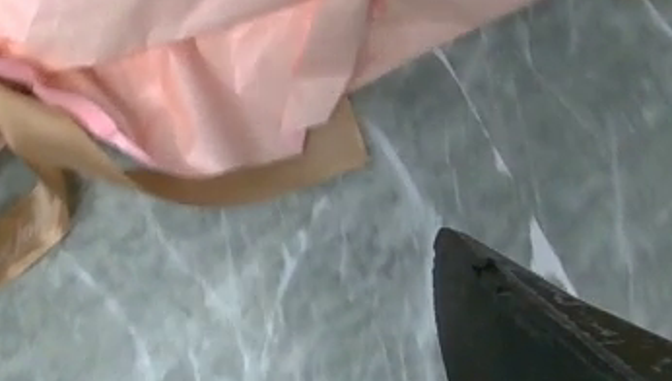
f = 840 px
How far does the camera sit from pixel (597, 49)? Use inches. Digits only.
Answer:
12.7
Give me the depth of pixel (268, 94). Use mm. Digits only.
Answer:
308
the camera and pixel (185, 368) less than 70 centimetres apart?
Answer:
yes
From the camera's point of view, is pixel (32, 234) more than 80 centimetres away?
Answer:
no
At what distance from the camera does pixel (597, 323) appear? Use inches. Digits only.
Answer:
4.1
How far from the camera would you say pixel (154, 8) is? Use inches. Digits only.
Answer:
10.6
